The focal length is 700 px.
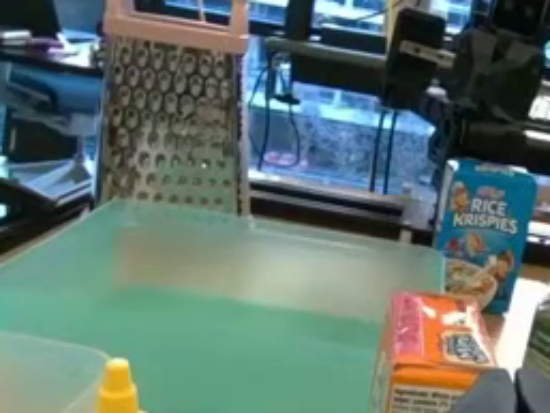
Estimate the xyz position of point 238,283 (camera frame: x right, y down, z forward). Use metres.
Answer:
(-0.027, 0.062, 0.575)

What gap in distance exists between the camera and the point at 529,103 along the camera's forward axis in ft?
1.754

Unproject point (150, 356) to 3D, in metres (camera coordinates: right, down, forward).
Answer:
(-0.065, 0.081, 0.393)

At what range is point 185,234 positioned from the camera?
0.594 m

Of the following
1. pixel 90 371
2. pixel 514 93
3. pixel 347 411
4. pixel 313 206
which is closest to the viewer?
pixel 90 371

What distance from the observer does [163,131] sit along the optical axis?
644mm

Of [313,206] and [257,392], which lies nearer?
[257,392]

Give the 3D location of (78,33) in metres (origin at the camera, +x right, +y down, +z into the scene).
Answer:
(-0.730, -0.661, 3.020)

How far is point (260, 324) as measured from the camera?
0.523 meters

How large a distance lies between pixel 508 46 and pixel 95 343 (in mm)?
371

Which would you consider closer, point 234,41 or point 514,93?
point 514,93

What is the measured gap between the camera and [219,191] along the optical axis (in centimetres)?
66.2

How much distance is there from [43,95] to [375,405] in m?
3.233

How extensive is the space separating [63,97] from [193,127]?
9.159 ft

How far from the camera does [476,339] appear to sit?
0.823 feet

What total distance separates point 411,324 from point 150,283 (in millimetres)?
354

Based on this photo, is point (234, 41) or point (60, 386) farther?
point (234, 41)

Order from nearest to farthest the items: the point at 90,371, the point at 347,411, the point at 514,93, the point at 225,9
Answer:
the point at 90,371 → the point at 347,411 → the point at 514,93 → the point at 225,9

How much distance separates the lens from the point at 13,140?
3.549m

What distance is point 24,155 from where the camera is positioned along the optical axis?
3.555 m

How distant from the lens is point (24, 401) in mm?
359

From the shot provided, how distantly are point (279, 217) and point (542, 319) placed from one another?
0.420 m

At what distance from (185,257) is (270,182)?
0.271 meters
